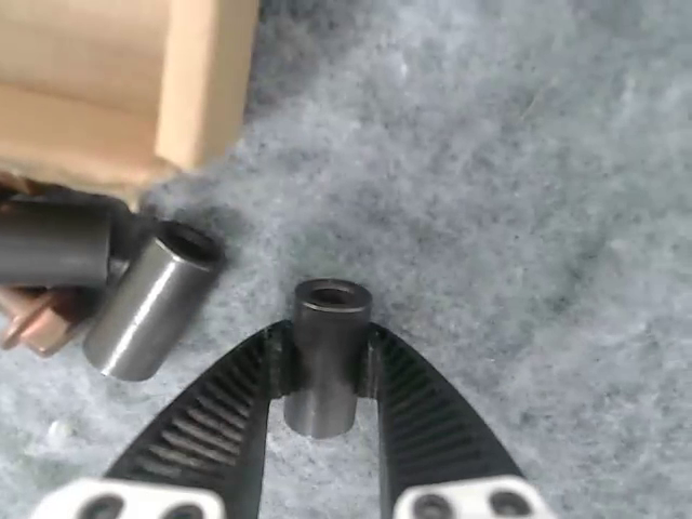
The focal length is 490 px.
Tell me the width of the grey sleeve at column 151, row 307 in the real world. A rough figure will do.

approximately 2 centimeters

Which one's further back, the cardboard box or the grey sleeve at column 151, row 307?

the grey sleeve

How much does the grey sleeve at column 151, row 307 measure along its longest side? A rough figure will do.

approximately 4 centimeters

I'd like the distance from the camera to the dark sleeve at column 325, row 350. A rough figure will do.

approximately 11 centimeters

